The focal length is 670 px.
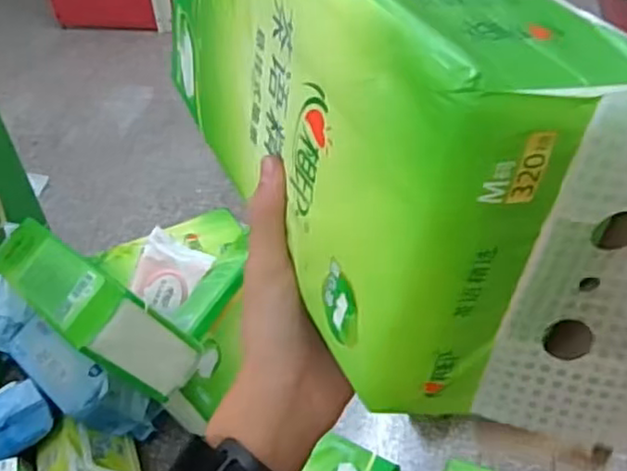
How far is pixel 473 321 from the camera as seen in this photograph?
0.255 metres

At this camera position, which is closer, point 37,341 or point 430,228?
point 430,228

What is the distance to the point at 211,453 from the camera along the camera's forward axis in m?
0.310

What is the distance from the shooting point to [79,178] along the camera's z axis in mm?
1532

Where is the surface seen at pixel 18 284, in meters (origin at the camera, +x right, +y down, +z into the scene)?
(-0.422, 0.070, 0.947)

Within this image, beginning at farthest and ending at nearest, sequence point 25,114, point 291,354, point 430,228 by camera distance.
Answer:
point 25,114 > point 291,354 > point 430,228

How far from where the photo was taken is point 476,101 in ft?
0.643

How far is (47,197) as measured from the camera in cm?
148.5

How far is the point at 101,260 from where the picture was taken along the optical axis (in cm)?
115.7

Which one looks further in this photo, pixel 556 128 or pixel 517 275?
pixel 517 275

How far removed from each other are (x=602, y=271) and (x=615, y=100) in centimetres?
7.1

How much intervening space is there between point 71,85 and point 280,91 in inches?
68.61

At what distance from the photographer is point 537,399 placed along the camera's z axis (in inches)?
11.05

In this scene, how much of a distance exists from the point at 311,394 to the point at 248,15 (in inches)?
7.59

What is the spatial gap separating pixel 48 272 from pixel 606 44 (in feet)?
2.679

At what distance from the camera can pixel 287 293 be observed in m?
0.332

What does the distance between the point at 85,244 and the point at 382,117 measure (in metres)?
1.227

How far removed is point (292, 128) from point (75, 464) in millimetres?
683

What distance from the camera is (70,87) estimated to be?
6.184 feet

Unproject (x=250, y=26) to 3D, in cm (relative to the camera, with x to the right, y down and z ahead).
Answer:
(-3.1, -10.5, 33.9)

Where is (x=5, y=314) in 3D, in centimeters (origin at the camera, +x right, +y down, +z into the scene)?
(-50.5, 13.0, 108.3)

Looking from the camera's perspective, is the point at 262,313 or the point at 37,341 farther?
the point at 37,341

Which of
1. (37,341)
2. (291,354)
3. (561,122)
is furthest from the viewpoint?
(37,341)
